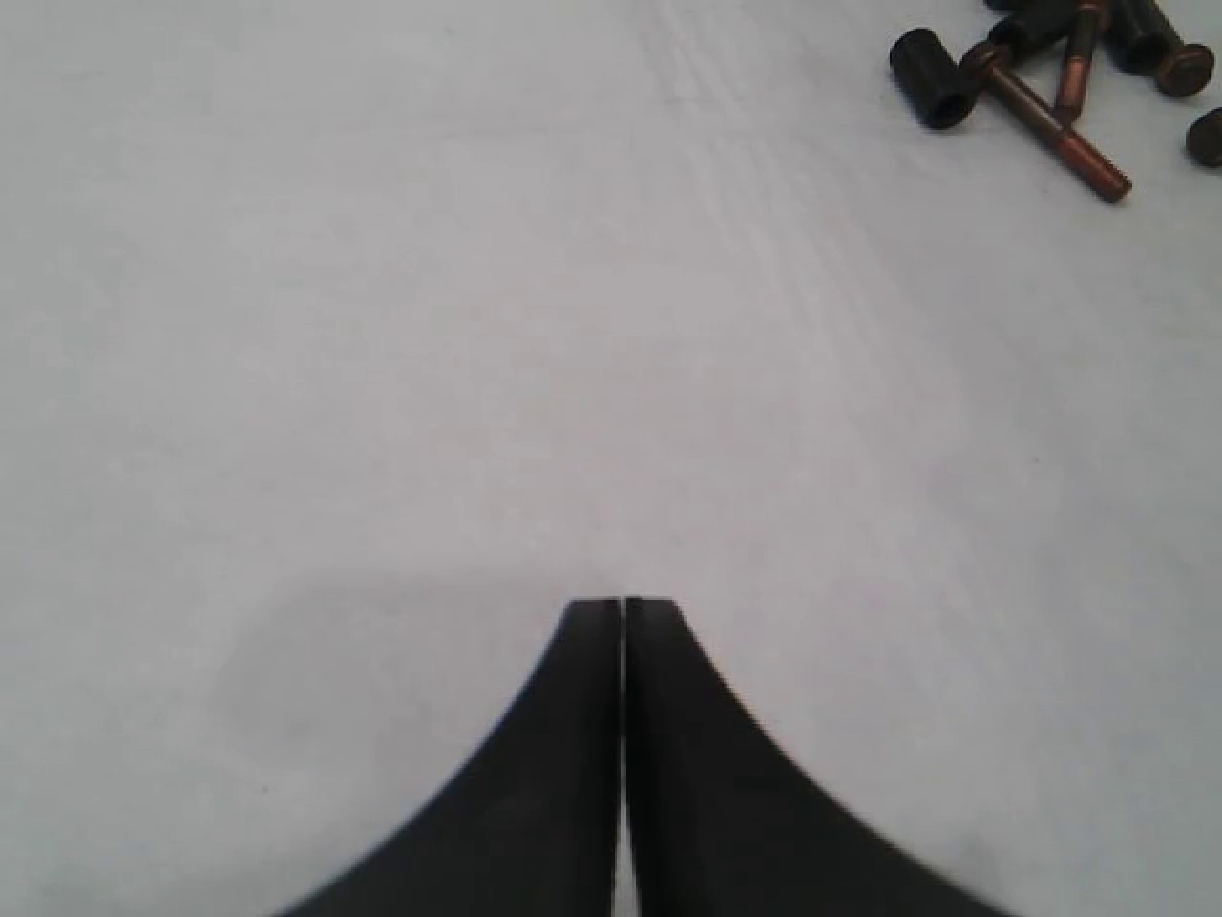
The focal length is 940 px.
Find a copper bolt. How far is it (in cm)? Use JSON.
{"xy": [986, 65], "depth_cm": 33.4}
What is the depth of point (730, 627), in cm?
22.0
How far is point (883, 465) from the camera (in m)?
0.25
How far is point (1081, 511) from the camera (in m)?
0.25
